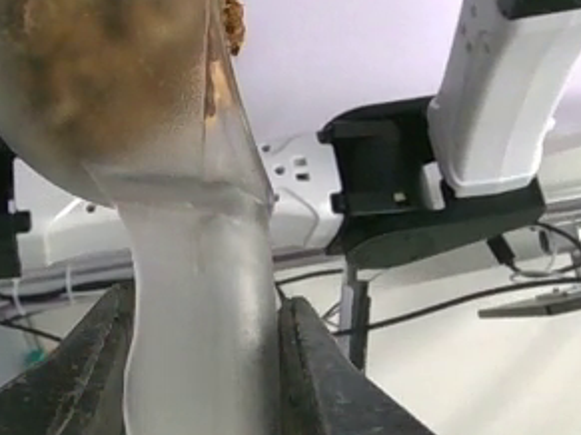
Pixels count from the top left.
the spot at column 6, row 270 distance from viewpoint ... 50.0 centimeters.
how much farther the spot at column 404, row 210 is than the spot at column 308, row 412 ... 43.6 centimeters.
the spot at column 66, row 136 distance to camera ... 13.0 centimeters.
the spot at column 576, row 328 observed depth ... 122.6 centimeters.
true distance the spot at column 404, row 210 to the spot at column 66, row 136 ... 41.3 centimeters.
